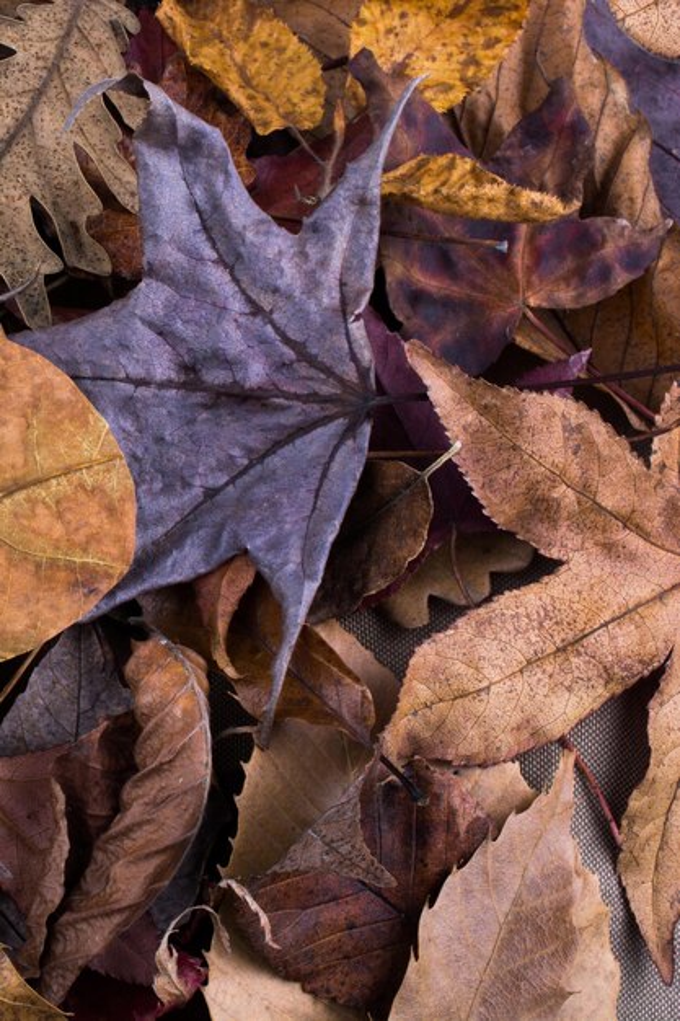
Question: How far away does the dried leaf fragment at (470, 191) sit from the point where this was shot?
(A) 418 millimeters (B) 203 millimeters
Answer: A

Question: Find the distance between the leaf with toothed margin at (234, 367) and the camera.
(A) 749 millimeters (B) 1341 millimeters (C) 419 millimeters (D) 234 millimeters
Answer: C

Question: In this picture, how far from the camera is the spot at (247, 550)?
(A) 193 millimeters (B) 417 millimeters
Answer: B

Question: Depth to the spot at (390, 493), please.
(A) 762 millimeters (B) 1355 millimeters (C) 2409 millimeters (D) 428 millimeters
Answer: D

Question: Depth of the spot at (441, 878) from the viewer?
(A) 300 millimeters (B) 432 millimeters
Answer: B

